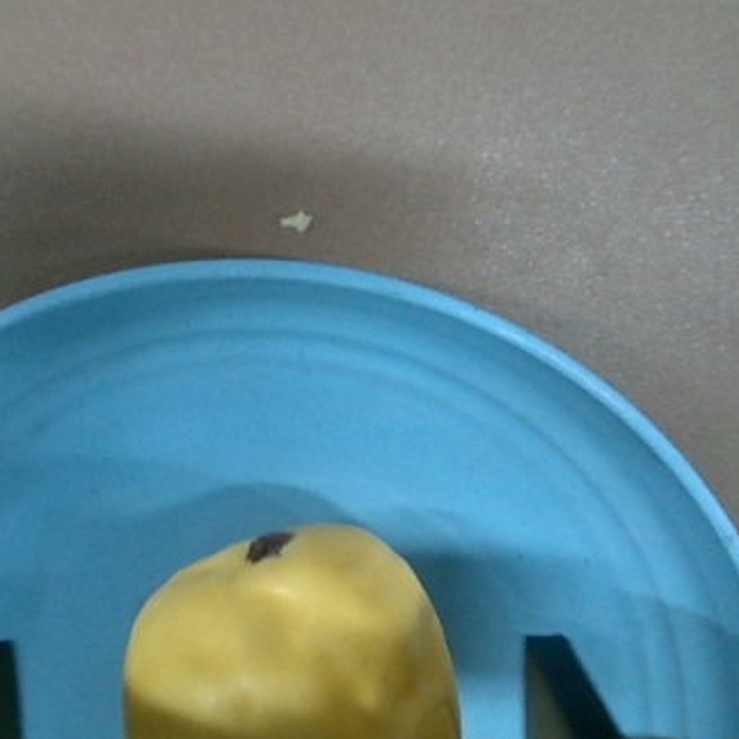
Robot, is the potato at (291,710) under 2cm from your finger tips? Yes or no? No
